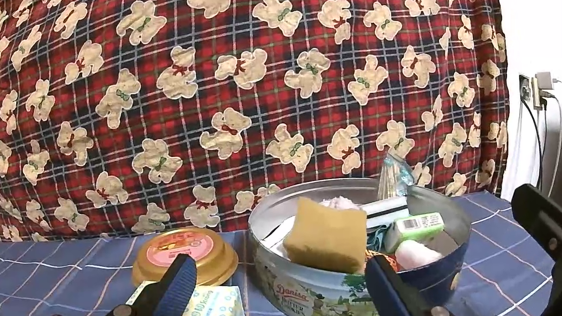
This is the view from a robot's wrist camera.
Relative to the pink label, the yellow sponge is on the right in the image.
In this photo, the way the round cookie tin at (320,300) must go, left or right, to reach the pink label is left.
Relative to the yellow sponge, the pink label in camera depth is farther.
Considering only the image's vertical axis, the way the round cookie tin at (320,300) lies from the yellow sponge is down.
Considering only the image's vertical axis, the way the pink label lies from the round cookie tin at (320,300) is up.
